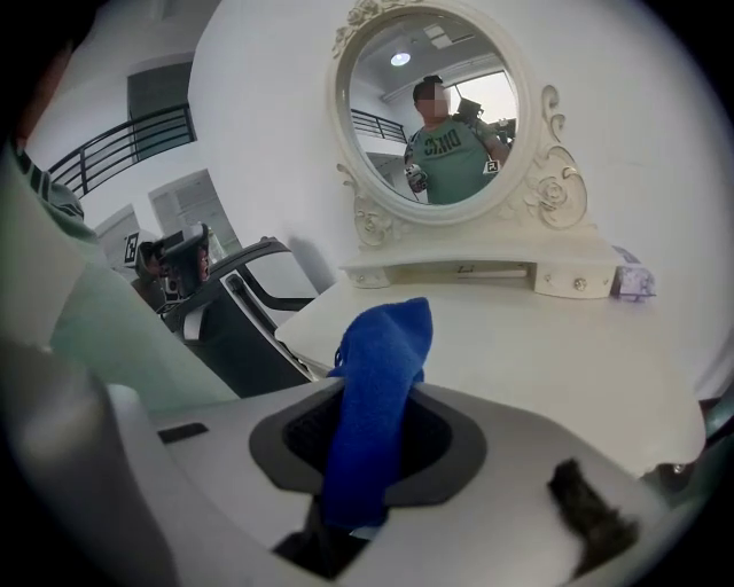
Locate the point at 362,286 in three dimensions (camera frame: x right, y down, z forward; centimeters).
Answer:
(-2.2, -2.6, 58.6)

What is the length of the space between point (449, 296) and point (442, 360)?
0.607ft

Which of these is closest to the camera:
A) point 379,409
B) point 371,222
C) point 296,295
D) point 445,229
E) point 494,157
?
point 379,409

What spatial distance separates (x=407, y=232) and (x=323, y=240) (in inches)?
17.99

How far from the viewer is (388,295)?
49.9 cm

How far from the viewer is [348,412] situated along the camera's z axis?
7.7cm

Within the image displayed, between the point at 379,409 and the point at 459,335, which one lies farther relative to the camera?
the point at 459,335

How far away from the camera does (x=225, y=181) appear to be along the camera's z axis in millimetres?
1154

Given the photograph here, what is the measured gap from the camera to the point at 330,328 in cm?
45.6

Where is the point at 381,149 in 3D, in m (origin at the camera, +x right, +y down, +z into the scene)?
(0.035, -0.423, 0.419)

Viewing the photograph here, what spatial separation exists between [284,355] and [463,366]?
0.673 meters

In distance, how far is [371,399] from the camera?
78 mm

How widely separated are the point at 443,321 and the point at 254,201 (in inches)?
55.13

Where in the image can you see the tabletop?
(539, 344)

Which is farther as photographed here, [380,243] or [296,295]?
[296,295]

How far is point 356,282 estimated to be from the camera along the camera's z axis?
597 mm

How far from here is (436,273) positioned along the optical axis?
50.3 centimetres

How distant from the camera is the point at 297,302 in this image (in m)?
0.756

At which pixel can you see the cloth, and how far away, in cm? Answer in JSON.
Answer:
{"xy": [379, 378], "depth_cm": 8.3}
